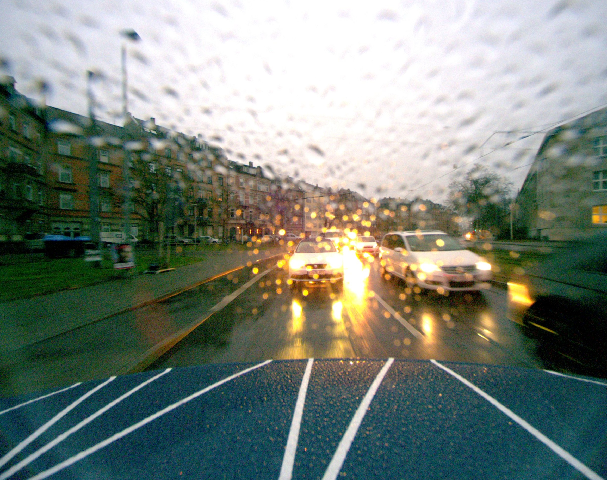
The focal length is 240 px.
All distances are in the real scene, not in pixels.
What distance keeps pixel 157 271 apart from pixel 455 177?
65157mm

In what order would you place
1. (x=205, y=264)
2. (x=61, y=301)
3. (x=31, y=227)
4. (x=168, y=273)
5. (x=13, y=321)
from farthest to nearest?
(x=31, y=227)
(x=205, y=264)
(x=168, y=273)
(x=61, y=301)
(x=13, y=321)

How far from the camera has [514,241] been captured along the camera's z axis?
30.4 meters

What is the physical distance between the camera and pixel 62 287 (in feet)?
25.0

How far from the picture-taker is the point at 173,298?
6801 millimetres

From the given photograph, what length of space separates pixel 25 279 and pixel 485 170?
230 ft

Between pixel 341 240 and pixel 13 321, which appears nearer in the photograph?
pixel 13 321

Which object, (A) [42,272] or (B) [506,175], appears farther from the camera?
(B) [506,175]

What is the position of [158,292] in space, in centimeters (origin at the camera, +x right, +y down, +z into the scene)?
(-425, 154, 714)

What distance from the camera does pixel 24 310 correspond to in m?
5.32

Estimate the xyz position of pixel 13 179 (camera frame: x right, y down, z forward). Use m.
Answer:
(-30.05, -6.30, 25.89)

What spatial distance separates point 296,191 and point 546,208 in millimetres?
53639

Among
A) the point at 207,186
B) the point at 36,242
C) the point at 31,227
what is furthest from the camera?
the point at 207,186

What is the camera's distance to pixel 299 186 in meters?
72.9

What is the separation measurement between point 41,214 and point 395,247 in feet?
139

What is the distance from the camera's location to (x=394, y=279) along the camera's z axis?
742 centimetres

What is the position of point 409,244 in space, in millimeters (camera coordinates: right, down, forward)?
(3250, 135, 7058)

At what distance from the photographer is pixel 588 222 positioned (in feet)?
78.3

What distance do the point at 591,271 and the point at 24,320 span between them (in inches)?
333

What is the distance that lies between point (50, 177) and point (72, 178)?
2.05m

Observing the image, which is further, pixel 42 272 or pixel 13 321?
pixel 42 272

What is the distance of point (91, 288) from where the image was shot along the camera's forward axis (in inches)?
288

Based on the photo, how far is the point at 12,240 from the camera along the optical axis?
25.8 metres
